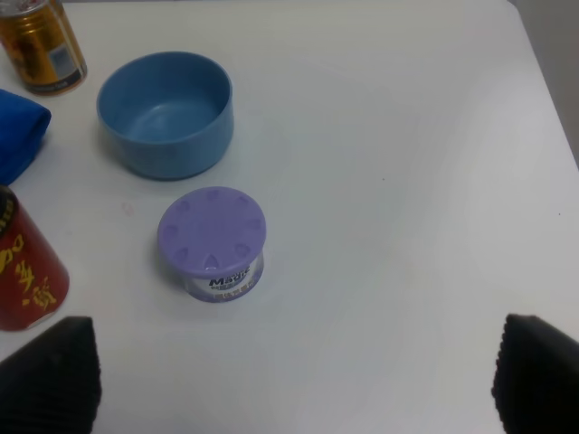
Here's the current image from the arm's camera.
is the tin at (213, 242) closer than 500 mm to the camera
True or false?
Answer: True
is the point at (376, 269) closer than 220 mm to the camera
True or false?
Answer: False
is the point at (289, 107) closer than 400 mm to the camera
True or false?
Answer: False
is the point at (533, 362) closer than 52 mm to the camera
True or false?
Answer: False
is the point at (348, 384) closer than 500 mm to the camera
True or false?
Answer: True
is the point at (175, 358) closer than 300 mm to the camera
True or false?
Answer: False
